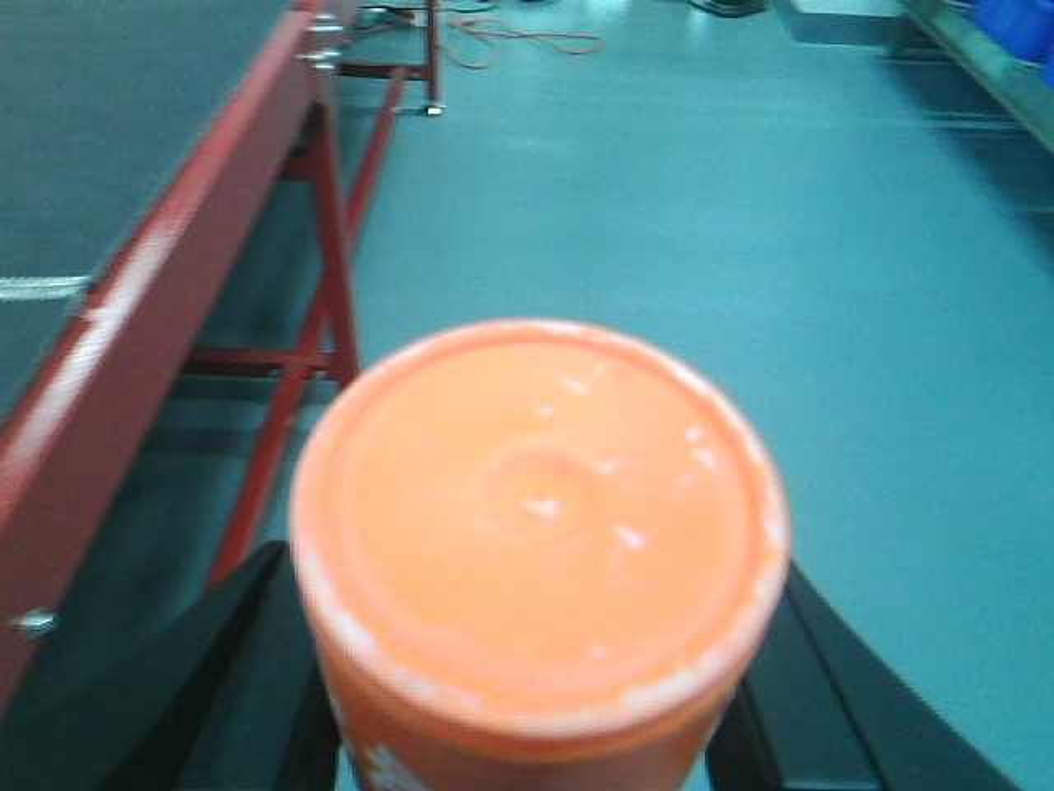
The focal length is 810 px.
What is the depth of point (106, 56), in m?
0.921
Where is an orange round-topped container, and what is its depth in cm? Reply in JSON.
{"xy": [539, 528], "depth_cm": 9.0}
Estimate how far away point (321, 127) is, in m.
1.129
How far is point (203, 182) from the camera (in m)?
0.739
